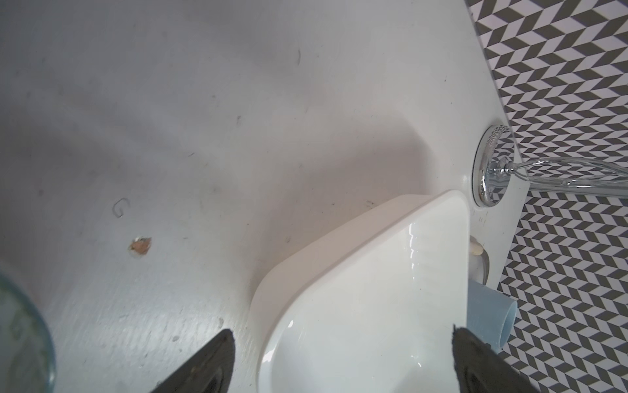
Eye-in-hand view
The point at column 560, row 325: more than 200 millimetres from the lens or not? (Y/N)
Y
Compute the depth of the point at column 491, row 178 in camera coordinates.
409 millimetres or so.
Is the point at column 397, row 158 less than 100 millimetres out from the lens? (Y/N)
N
